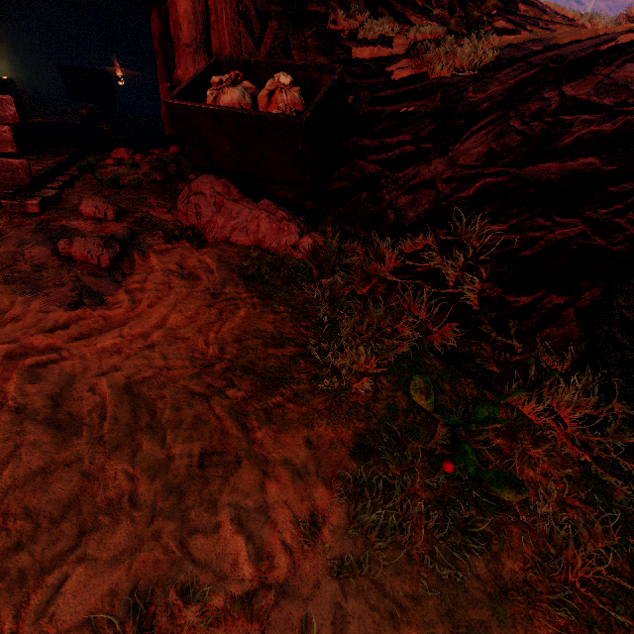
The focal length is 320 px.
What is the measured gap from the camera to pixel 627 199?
200 cm

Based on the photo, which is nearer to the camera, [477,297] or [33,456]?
[33,456]

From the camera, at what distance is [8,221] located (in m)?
2.80

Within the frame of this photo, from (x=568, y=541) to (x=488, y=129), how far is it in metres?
3.01

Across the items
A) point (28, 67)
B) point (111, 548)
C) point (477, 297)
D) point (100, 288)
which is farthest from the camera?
point (28, 67)

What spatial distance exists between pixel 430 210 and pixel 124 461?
274cm

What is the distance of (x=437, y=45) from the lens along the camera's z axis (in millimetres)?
4156

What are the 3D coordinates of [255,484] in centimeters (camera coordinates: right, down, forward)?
(-28, 76, 144)

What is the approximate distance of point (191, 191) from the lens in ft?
10.9

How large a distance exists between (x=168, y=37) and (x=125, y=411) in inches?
332

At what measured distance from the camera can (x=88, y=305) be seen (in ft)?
7.74

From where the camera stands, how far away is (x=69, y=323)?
220 cm

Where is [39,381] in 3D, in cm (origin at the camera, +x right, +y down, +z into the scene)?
(-156, 36, 178)

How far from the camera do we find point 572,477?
5.28 feet

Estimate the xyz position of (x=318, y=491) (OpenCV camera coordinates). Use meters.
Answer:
(0.01, 0.80, 1.44)

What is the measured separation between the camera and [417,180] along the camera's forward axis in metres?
2.93

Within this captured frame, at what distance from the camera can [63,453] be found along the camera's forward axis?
1.47 m

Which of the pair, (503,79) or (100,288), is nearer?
(100,288)

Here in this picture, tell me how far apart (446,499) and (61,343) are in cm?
240

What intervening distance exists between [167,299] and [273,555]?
1.90 m

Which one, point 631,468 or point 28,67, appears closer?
point 631,468

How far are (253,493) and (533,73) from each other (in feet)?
13.2

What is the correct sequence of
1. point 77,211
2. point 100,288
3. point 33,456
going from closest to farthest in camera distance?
point 33,456
point 100,288
point 77,211
